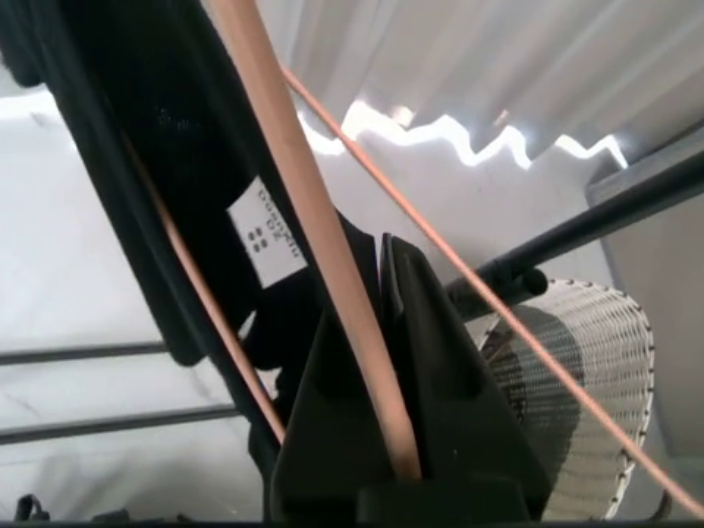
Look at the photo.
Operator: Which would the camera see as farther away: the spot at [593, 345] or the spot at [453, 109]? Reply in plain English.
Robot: The spot at [453, 109], I'd say.
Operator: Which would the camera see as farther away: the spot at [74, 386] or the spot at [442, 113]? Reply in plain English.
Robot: The spot at [442, 113], I'd say.
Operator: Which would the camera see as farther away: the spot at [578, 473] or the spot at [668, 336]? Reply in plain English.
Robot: The spot at [668, 336], I'd say.
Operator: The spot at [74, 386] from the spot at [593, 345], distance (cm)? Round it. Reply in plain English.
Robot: Approximately 98 cm.
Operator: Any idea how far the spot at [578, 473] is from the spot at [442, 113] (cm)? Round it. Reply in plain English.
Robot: ~90 cm
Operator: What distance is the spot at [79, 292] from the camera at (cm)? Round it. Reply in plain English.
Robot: The depth is 94 cm.
